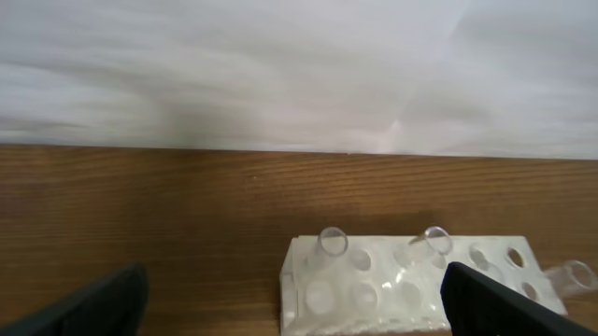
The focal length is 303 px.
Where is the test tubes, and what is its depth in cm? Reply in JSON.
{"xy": [333, 245], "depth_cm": 20.5}
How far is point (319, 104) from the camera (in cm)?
30.0
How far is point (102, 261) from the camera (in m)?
0.266
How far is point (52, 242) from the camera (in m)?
0.270
